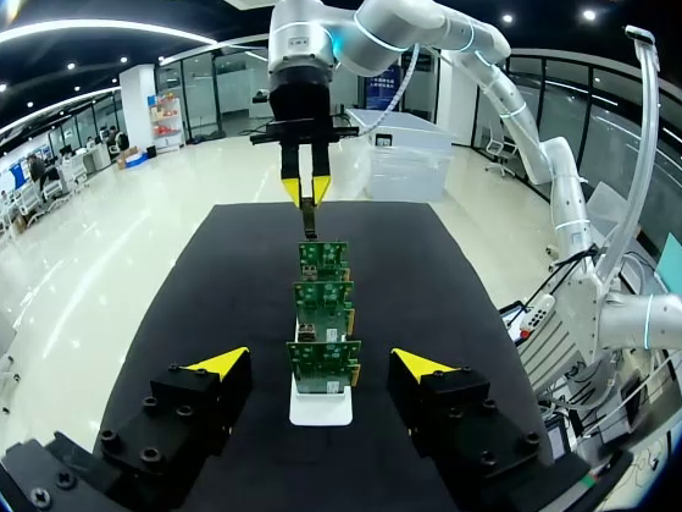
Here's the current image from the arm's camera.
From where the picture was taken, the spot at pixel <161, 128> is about 421 centimeters away.
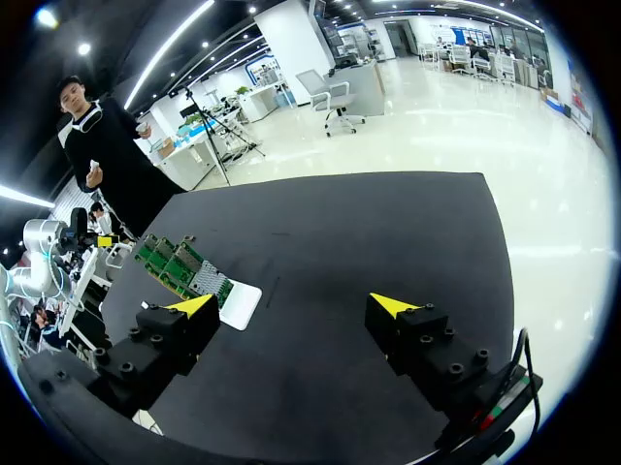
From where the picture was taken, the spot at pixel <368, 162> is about 179 centimeters away.
